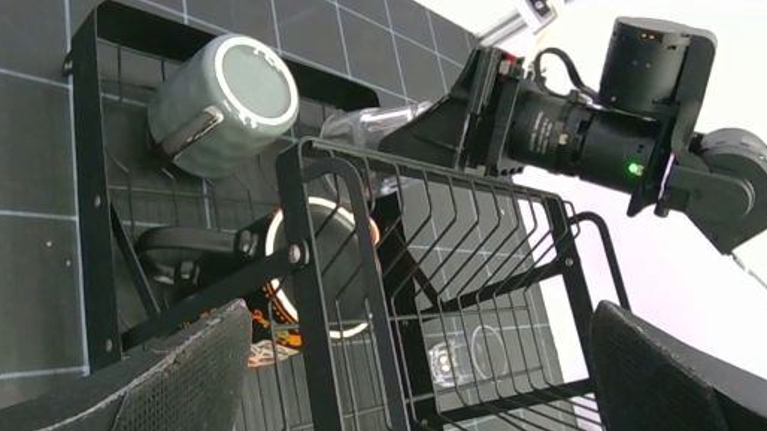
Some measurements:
How much reach is still needed along the approach axis to get level with the mug @ (220, 252)?
1: 3.9cm 2: 16.5cm 3: 8.0cm
2
Which side of the fingers is the mug @ (220, 252) on, and how far over?
1: 13.8cm to the left 2: 13.8cm to the right
1
